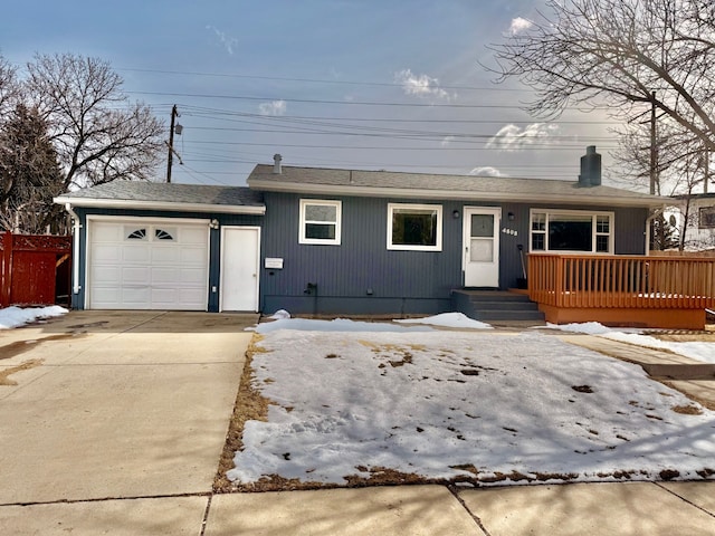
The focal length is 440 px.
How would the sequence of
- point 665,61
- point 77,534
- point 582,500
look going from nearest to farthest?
point 77,534, point 582,500, point 665,61

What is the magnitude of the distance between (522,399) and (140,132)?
70.4 feet

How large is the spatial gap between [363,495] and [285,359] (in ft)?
9.52

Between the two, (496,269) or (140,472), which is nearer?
(140,472)

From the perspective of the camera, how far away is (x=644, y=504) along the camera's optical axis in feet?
8.43

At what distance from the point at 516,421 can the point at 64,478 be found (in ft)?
10.9

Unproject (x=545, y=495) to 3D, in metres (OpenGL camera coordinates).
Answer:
(1.13, -1.36, -2.63)

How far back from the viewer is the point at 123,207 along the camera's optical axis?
381 inches

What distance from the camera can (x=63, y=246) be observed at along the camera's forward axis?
32.8 ft

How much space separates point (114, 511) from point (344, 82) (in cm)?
1768

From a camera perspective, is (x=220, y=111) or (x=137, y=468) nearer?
(x=137, y=468)

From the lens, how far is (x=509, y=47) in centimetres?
704

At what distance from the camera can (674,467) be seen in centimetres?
304

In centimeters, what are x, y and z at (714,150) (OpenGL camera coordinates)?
(596, 197, -734)

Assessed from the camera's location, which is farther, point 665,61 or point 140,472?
point 665,61

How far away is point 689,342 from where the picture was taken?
7301mm

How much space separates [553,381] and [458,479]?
2.39m

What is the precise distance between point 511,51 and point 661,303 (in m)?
6.00

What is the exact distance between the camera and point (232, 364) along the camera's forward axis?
205 inches

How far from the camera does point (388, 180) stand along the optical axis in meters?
11.3

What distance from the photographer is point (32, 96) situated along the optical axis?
59.1ft

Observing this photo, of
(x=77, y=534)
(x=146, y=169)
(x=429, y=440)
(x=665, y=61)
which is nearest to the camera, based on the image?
(x=77, y=534)

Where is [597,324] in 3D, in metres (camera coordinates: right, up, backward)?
(4.75, -1.12, -8.71)
